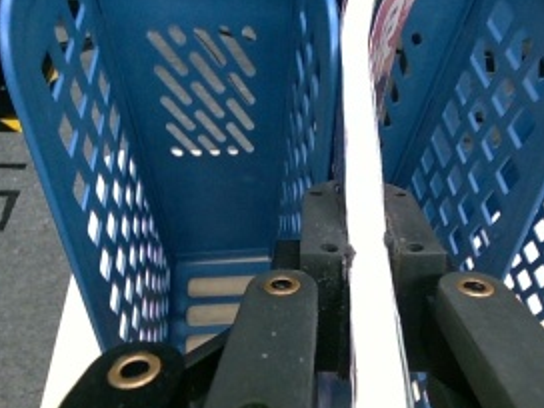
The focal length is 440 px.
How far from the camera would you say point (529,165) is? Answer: 6.1 inches from the camera.
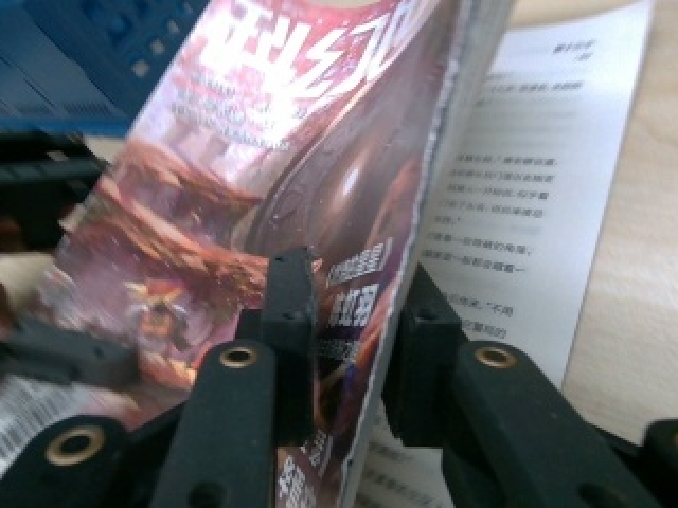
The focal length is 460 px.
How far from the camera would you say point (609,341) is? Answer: 4.9 inches from the camera.
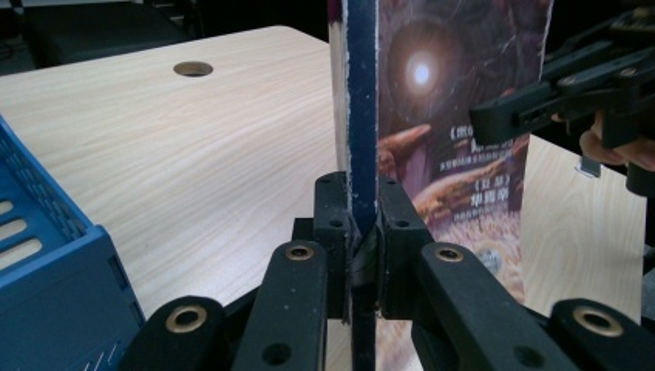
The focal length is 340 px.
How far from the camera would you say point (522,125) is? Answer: 7.2 inches from the camera.
